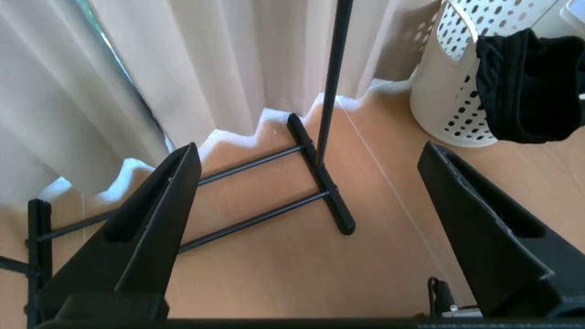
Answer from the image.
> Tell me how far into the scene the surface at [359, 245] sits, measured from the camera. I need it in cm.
79.2 centimeters
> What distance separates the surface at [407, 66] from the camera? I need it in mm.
975 millimeters
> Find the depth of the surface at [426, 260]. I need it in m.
0.774 meters
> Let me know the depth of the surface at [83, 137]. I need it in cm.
71.8 centimeters
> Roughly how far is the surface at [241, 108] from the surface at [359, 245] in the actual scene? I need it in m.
0.483 meters
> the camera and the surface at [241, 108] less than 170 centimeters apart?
yes
